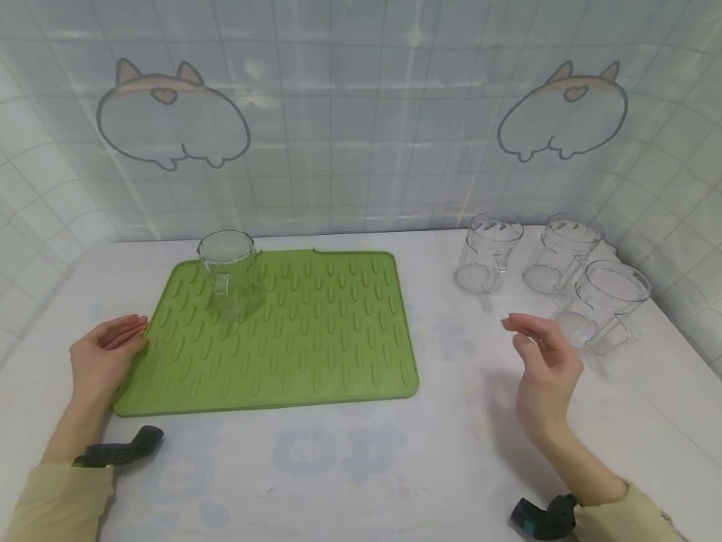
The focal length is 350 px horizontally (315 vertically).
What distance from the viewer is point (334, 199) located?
2.149 feet

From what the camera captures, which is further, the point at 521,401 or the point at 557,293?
the point at 557,293

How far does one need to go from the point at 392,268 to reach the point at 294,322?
0.204 meters

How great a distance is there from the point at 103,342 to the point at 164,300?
113 mm

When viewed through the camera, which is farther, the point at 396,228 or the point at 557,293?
the point at 396,228

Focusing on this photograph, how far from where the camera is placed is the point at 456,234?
0.711 m

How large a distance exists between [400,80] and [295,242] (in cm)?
36.1

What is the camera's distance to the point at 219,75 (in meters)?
0.479

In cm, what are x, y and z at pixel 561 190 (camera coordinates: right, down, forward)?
(39.1, -17.4, 67.4)

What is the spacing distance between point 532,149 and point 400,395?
0.517 meters

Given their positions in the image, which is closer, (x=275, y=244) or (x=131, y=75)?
(x=131, y=75)

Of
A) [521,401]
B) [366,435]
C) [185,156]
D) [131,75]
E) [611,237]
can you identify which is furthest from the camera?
[611,237]

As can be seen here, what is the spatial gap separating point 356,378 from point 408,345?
9.4 centimetres

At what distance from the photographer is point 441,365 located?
488 millimetres

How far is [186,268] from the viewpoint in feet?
2.089

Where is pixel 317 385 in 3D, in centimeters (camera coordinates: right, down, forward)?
(-5.8, 16.9, 46.8)

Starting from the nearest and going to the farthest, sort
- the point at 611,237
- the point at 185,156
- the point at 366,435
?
the point at 366,435 < the point at 185,156 < the point at 611,237

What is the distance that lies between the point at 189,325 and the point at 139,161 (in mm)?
302

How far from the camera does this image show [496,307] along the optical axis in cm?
56.7

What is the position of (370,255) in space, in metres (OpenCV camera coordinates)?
(0.018, -0.033, 0.658)

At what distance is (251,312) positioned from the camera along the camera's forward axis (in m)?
0.563

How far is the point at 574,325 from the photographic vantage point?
1.670ft

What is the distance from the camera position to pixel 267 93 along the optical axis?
1.647 ft
